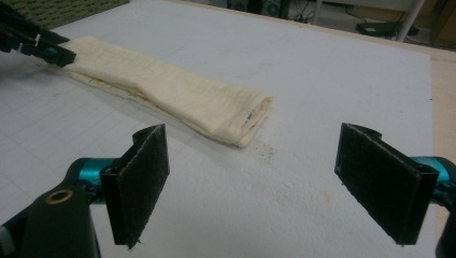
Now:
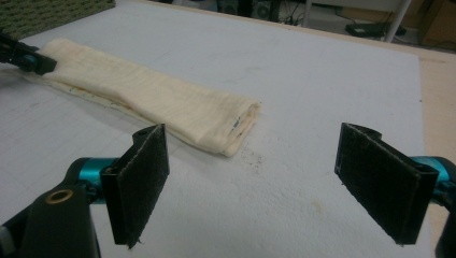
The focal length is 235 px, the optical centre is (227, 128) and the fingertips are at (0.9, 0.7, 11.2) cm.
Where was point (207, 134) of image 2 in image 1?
[221, 125]
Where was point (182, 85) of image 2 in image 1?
[196, 79]
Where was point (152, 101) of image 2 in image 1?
[168, 93]
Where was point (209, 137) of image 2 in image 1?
[223, 128]
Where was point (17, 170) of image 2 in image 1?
[43, 154]
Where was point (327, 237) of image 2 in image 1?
[335, 224]
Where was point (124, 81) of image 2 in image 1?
[141, 73]
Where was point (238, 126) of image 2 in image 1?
[251, 118]
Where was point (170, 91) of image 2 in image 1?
[185, 84]
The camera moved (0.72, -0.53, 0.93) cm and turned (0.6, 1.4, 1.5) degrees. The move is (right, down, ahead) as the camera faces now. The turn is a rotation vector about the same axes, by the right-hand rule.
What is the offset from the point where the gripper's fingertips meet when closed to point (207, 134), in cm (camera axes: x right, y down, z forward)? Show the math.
Match in image 1: (221, 125)
Lens distortion: small
With the camera's turn undone = (221, 125) rotated by (-0.6, -1.4, -1.5) degrees = (215, 128)
Shift in x = 215 − 207 = 8 px, too small to triangulate
Estimated depth ≈ 20.3 cm
Right of the camera = (x − centre x) × depth ÷ focal length = (207 − 227) × 20.3 ÷ 235 = -1.7 cm
Down from the camera = (y − centre y) × depth ÷ focal length = (134 − 128) × 20.3 ÷ 235 = 0.5 cm
From the fingertips = (right, down, depth) − fingertips = (-1.7, 0.5, 20.3) − (0.9, 0.7, 11.2) = (-2.6, -0.2, 9.1) cm
Between the fingers? no
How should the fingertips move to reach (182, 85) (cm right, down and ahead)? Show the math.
Match in image 1: (196, 79)
Lens distortion: small
With the camera's turn undone = (196, 79) rotated by (-0.6, -1.4, -1.5) degrees = (189, 82)
Shift in x = 189 − 182 = 7 px, too small to triangulate
Estimated depth ≈ 25.9 cm
Right of the camera = (x − centre x) × depth ÷ focal length = (182 − 227) × 25.9 ÷ 235 = -5.0 cm
Down from the camera = (y − centre y) × depth ÷ focal length = (85 − 128) × 25.9 ÷ 235 = -4.7 cm
From the fingertips = (right, down, depth) − fingertips = (-5.0, -4.7, 25.9) − (0.9, 0.7, 11.2) = (-5.9, -5.4, 14.7) cm
Between the fingers? no
